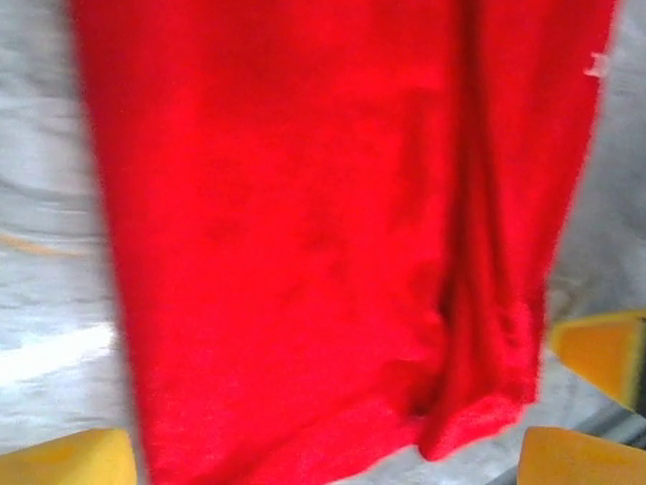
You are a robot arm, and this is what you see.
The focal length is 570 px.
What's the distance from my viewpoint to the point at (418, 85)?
18.5 cm
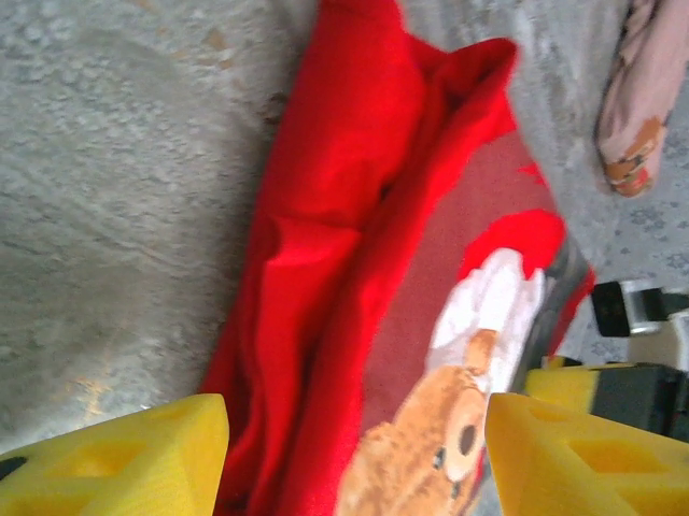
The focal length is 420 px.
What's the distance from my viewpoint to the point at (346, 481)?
13.0 cm
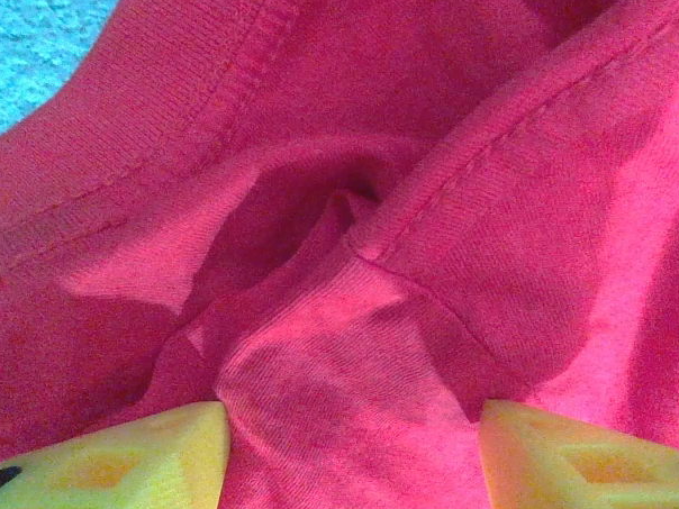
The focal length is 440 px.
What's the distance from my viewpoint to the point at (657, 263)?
9.5 cm
